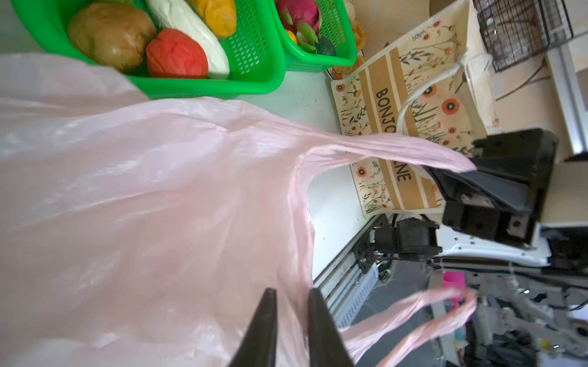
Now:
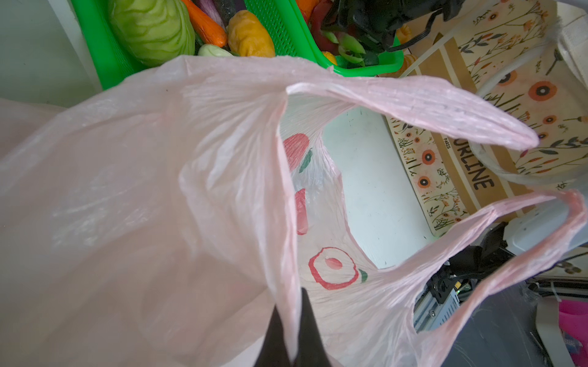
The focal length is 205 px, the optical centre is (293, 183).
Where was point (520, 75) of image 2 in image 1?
[438, 91]
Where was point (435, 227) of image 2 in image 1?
[367, 211]
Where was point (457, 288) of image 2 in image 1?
[377, 262]
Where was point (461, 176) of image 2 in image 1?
[389, 169]
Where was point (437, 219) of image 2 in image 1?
[368, 204]
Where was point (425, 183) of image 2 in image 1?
[362, 172]
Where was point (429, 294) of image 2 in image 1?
[356, 265]
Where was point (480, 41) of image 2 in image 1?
[415, 55]
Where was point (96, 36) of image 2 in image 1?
out of view
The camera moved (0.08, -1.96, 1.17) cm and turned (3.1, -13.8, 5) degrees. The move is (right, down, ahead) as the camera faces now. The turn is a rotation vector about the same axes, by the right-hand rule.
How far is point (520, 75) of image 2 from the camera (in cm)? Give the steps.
Match in image 1: (438, 91)
Lens distortion: small, but non-square pixels can throw off triangulation
Depth by eye ≈ 33.1 cm
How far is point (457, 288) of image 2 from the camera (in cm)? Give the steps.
Match in image 1: (377, 262)
Lens distortion: small, but non-square pixels can throw off triangulation
Depth by eye ≈ 46.7 cm
